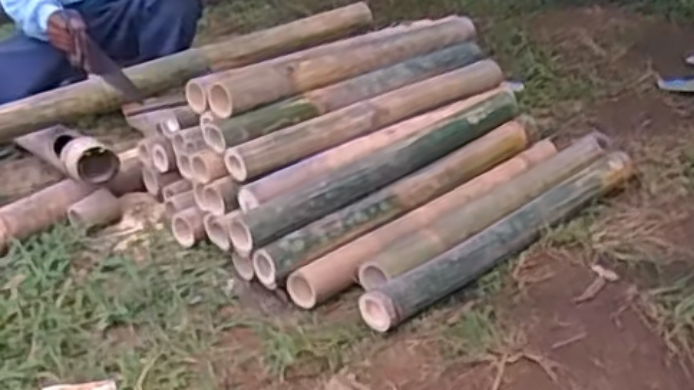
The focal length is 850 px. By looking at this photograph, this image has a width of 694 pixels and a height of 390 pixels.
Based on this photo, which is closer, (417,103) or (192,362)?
(192,362)

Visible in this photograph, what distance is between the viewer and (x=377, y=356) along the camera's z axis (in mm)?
1299

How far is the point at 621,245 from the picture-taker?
1488 millimetres

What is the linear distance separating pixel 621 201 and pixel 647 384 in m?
0.62

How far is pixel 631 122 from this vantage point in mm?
2198

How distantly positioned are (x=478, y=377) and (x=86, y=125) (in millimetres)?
1561

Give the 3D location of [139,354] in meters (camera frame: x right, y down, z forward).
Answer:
(-0.339, 0.262, 1.386)

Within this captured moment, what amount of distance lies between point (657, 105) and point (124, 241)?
1.44 meters

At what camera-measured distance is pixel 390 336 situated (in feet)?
4.38

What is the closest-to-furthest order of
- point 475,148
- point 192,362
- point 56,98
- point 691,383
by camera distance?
point 691,383 < point 192,362 < point 475,148 < point 56,98

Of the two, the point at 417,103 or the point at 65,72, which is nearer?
the point at 417,103

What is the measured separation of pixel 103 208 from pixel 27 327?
1.412ft

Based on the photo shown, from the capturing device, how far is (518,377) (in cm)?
119.4

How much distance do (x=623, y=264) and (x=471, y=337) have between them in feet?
1.12

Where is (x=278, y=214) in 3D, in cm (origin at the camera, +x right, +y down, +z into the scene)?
(-11.4, 3.2, 141.8)

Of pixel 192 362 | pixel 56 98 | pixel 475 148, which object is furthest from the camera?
pixel 56 98

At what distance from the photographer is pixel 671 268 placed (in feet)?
4.54

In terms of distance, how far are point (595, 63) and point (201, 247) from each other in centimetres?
151.3

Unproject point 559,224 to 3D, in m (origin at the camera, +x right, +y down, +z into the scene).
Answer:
(0.393, 0.054, 1.564)

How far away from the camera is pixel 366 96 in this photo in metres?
1.73

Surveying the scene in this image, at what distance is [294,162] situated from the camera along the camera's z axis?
1592 mm

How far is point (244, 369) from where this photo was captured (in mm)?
1333

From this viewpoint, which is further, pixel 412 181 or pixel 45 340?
pixel 412 181
